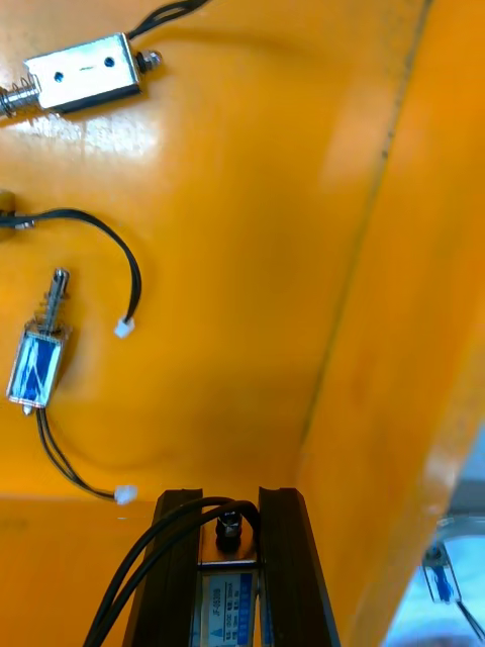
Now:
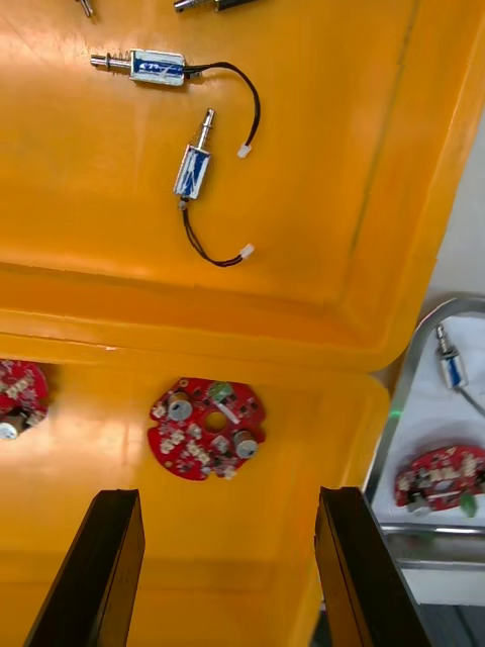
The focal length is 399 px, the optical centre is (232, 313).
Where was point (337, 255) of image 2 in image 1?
[281, 449]
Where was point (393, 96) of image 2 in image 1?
[363, 239]
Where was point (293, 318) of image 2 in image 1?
hidden
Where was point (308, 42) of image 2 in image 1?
[224, 161]
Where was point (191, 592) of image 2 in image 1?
out of view
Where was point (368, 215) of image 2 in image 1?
[324, 403]
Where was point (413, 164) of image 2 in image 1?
[393, 384]
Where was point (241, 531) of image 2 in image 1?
out of view
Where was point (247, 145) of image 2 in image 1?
[126, 321]
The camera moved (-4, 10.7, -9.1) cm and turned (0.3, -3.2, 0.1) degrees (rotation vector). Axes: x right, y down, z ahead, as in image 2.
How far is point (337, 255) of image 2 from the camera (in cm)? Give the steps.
Match in image 1: (281, 449)
Lens distortion: small
Corrected for the turn = (281, 449) rotated by (-0.3, 3.2, -0.1) degrees = (304, 452)
Shift in y = 452 - 255 = 197 px
Pixels from centre = 452 - 313 = 139 px
Depth = (focal length * move down - pixels from centre * move ahead) / shift = (399 * 10.7 - 139 * (-9.1)) / 197 = (4269.3 - (-1264.9)) / 197 = 5534.2 / 197 = 28.1 cm
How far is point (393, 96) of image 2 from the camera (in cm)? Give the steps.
Match in image 1: (363, 239)
Lens distortion: small
Corrected for the turn = (363, 239) rotated by (-0.3, 3.2, -0.1) degrees = (388, 239)
Shift in y = 239 - 96 = 143 px
Pixels from centre = 239 - 313 = -74 px
Depth = (focal length * move down - pixels from centre * move ahead) / shift = (399 * 10.7 - (-74) * (-9.1)) / 143 = (4269.3 - 673.4) / 143 = 3595.9 / 143 = 25.1 cm
